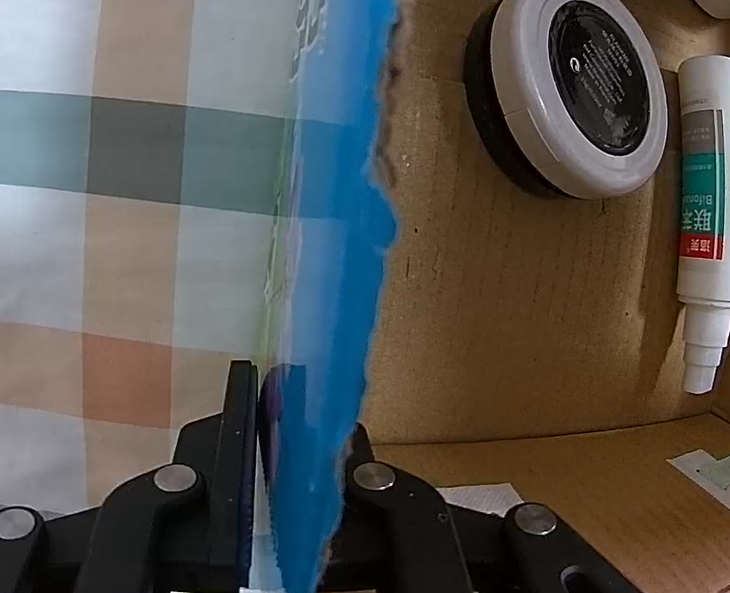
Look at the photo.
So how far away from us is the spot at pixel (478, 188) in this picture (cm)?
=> About 17cm.
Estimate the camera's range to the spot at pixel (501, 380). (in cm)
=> About 19cm.
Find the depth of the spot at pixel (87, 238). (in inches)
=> About 6in.
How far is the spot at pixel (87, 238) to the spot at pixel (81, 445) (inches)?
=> About 3in.
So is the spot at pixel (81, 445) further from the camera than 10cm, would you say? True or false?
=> True.
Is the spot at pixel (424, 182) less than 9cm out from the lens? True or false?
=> False.
